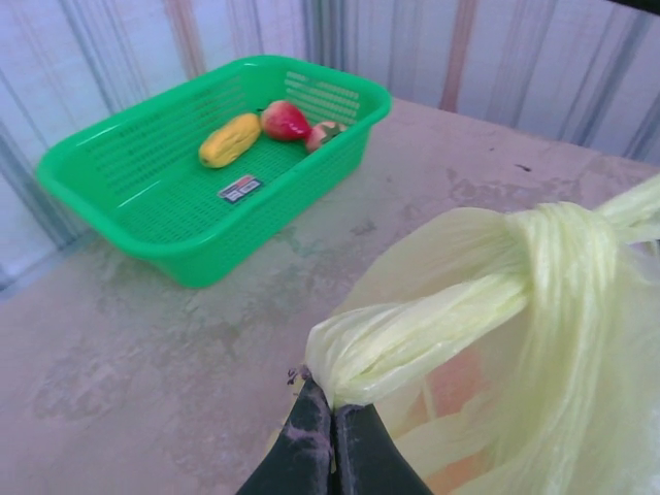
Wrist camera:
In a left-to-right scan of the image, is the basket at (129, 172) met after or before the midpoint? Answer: before
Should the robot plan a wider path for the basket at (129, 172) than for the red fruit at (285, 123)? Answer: yes
